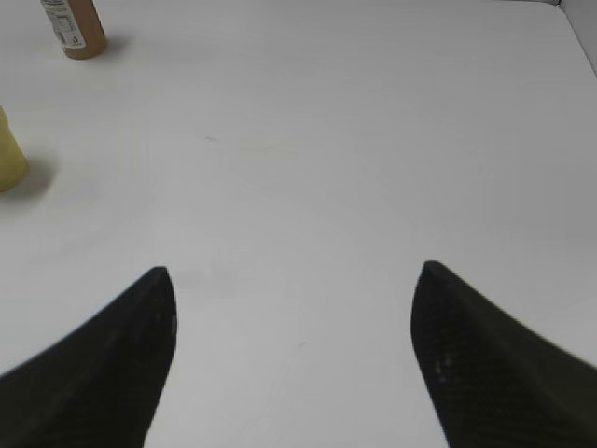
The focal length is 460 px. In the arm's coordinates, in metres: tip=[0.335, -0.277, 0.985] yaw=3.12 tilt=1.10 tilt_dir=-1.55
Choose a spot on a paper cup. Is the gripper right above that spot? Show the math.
Paper cup: pixel (13, 162)
Where the gripper would land: below the image
Error right in the image ≈ -0.261 m
Error up in the image ≈ 0.234 m
Image right, in the arm's axes = (cos(yaw), sin(yaw)) = (cos(3.12), sin(3.12)) = (-1.000, 0.022)
Image up, in the arm's axes = (-sin(yaw), cos(yaw)) = (-0.022, -1.000)
Move = error right × image right + error up × image up = -0.261 × (-1.000, 0.022) + 0.234 × (-0.022, -1.000) = (0.256, -0.240) m
Target = tip + move = (0.335, -0.277) + (0.256, -0.240) = (0.591, -0.517) m
Length of the move = √(0.256² + (-0.240)²) = 0.351 m
Lined up (within 0.02 m)? 0.351 ≥ 0.02, so no
